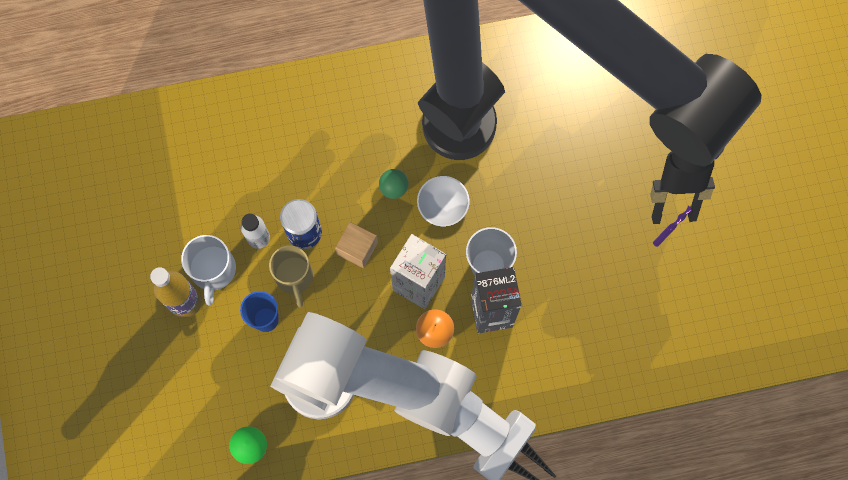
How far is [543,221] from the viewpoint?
233.0cm

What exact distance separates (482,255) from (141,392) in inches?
26.81

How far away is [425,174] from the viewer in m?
2.353

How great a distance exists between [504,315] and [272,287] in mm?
457

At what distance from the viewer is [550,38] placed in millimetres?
2421

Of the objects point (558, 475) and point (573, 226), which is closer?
point (573, 226)

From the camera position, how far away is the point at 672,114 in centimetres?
170.4

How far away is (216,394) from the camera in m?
2.251

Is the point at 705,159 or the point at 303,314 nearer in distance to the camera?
the point at 705,159

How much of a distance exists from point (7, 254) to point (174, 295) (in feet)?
1.323

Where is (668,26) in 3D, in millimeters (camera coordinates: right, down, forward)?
(485, -423, 2427)

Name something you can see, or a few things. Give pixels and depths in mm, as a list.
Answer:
- bottle [255, 231]: 2225 mm

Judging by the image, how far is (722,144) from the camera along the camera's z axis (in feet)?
5.645

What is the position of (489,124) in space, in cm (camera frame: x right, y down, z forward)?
(12.5, -22.1, 234.1)

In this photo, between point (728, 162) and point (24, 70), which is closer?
point (728, 162)

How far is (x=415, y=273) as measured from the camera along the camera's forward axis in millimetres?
2110

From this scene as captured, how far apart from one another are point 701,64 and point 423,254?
0.613 metres

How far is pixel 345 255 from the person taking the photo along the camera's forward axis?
89.65 inches
